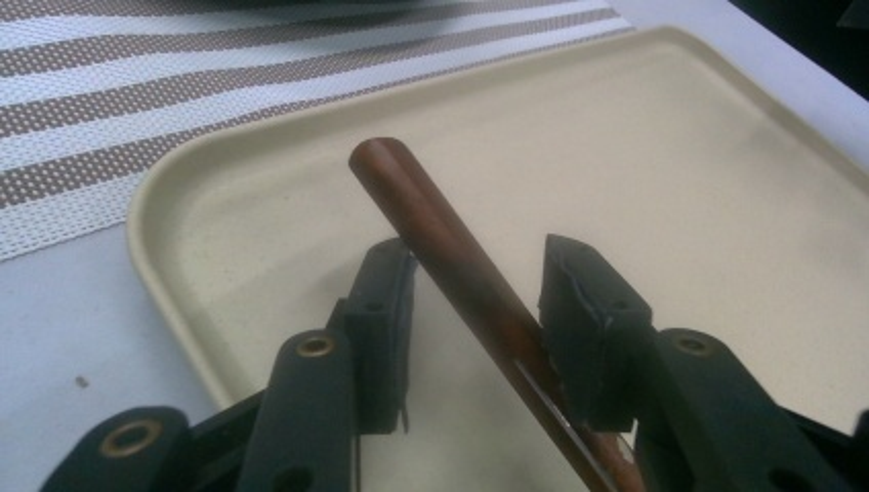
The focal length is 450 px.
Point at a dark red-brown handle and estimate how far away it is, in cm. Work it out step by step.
Pixel: (410, 201)
Edge pixels: (476, 335), (521, 301)
Span in pixels = √((521 − 476)² + (335 − 301)²) = 56 px
True span ≈ 1.1 cm
Depth = focal length × true span ÷ span in pixels = 450 × 1.1 ÷ 56 = 8.8 cm
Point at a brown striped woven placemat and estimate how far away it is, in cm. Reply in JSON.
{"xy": [134, 74], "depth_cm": 14.3}
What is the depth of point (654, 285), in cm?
17.4
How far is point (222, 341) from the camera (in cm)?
10.6
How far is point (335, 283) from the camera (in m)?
0.13
